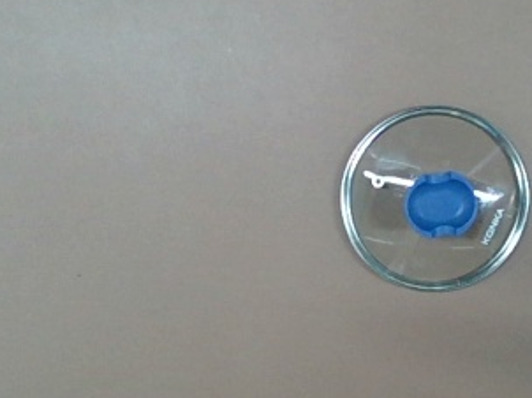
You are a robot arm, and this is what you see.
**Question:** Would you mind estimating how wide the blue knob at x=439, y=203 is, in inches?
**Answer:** Around 2.4 inches

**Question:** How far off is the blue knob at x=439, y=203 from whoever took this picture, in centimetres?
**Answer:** Around 57.8 centimetres

